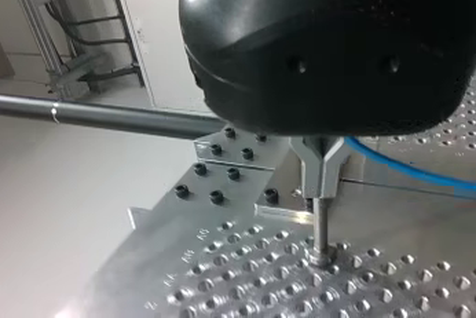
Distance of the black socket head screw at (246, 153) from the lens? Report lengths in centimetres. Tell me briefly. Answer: Looks like 35.0 centimetres.
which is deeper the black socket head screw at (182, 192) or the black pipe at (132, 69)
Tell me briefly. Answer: The black pipe, by depth.
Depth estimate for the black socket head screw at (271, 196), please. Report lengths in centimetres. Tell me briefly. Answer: Roughly 29.6 centimetres from the viewpoint.
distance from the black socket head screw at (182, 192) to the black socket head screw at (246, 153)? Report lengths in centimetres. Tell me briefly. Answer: Straight line: 6.5 centimetres.
